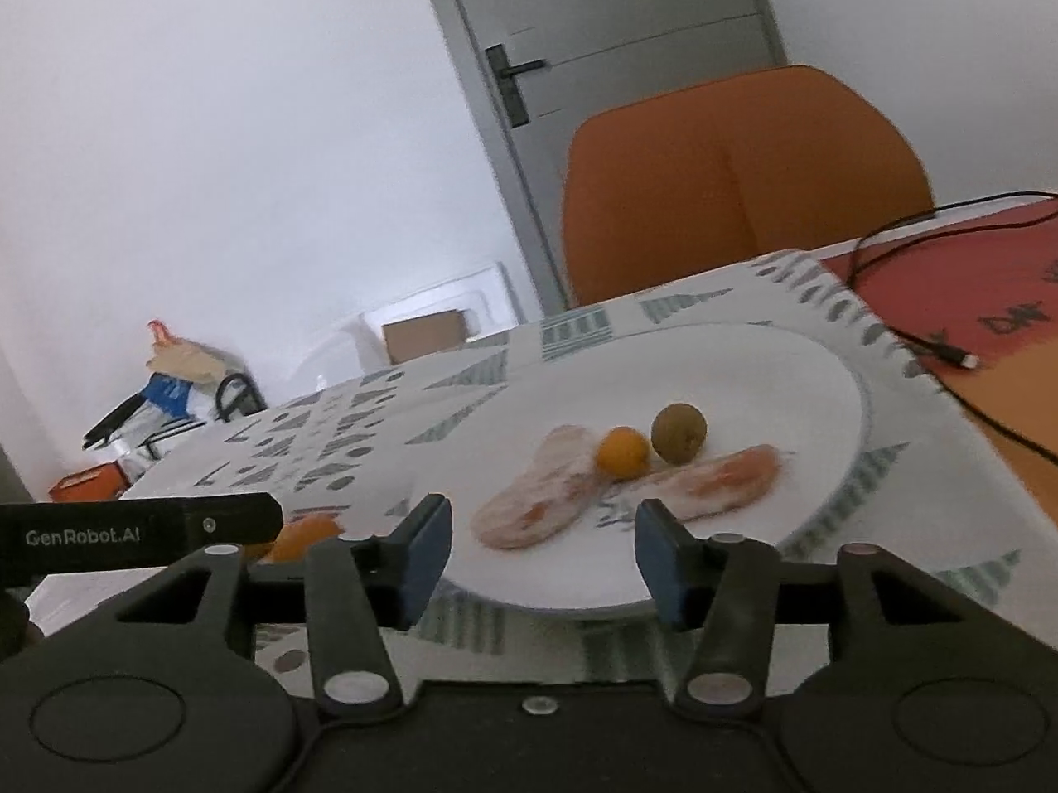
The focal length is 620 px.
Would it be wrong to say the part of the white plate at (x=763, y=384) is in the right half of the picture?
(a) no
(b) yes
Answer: a
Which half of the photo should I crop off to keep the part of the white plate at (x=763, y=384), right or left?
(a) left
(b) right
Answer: a
